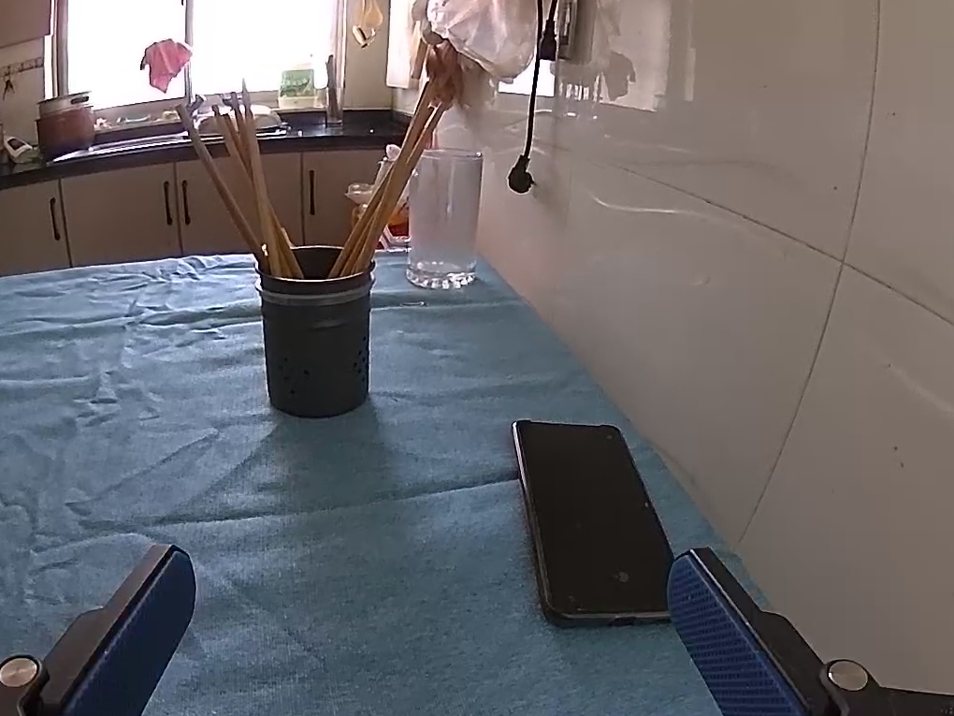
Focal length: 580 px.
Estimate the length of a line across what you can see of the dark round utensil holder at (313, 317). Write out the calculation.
Real size ≈ 12.6 cm
Edge pixels: (316, 245), (316, 416)
Apparent size = 416 - 245 = 171 px
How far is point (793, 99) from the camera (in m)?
0.33
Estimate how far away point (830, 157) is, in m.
0.31
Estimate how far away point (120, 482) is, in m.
0.31
